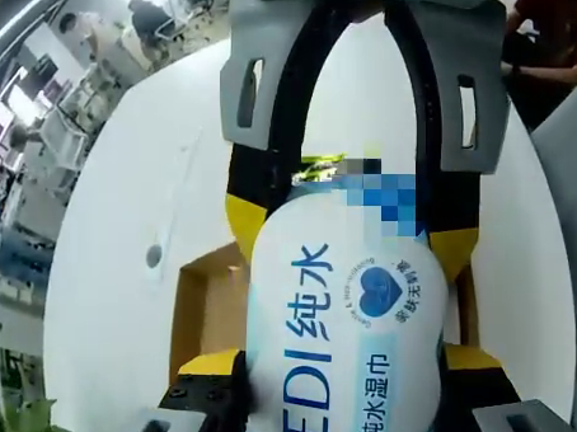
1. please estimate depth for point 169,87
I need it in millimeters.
The camera is 690 mm from point 169,87.
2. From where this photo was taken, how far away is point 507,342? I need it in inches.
Somewhere near 7.4 in.
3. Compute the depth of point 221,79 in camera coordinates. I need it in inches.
The depth is 3.7 in.
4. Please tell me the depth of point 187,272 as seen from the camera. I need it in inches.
12.2 in, roughly.
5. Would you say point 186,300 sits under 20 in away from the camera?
yes
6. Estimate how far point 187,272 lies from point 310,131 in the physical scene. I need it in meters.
About 0.266 m apart.
